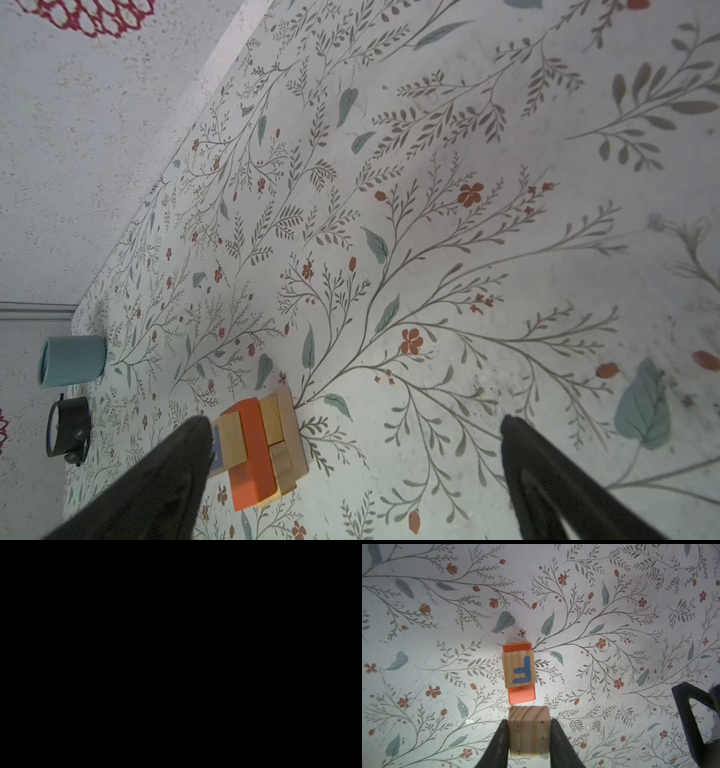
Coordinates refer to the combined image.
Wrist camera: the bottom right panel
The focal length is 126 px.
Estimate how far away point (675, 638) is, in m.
0.22
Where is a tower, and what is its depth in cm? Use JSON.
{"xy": [518, 670], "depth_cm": 11.6}
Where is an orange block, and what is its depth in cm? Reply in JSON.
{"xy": [522, 696], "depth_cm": 13.6}
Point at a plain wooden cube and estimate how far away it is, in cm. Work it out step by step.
Location: (528, 735)
Opposite edges: (509, 731), (550, 731)
Size in pixels = 550 − 509 = 41 px
Physical size ≈ 2.7 cm
Distance from the camera = focal length × physical size ÷ size in pixels = 126 × 2.7 ÷ 41 = 8.3 cm
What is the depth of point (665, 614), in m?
0.21
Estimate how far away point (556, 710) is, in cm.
19.8
